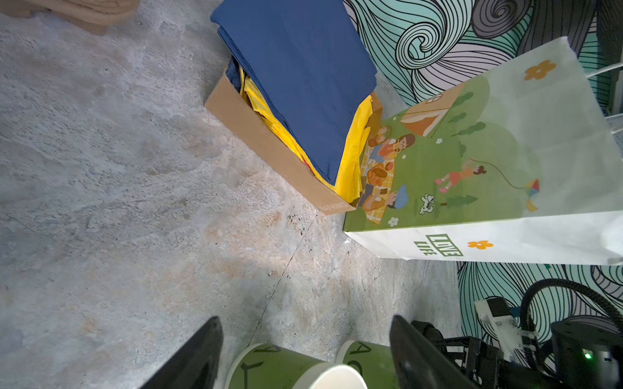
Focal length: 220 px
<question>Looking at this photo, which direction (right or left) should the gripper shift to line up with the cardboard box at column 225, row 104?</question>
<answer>left</answer>
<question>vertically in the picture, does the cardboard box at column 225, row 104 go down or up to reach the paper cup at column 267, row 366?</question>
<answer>down</answer>
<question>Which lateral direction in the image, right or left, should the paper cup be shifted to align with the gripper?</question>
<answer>right</answer>
